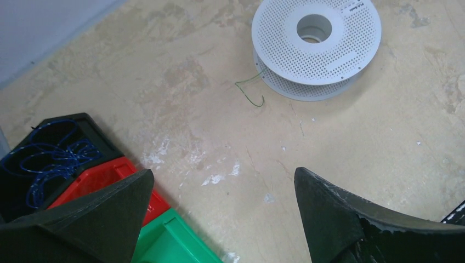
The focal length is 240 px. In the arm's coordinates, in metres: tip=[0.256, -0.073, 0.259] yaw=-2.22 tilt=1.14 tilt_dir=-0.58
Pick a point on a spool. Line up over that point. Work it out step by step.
Spool: at (317, 35)
Going straight down, the gripper lands at: (253, 194)
Error right in the picture ≈ 0.123 m
Error up in the picture ≈ 0.272 m
Picture right, in the arm's axes = (cos(yaw), sin(yaw)) = (cos(-2.22), sin(-2.22)) = (-0.605, -0.797)
Picture up, in the arm's axes = (-sin(yaw), cos(yaw)) = (0.797, -0.605)
Move = error right × picture right + error up × picture up = 0.123 × (-0.605, -0.797) + 0.272 × (0.797, -0.605) = (0.142, -0.263) m
New position = tip + move = (0.256, -0.073) + (0.142, -0.263) = (0.398, -0.336) m
Length of the move = √(0.142² + (-0.263)²) = 0.299 m
Lined up before moving (within 0.02 m)? 0.299 ≥ 0.02, so no
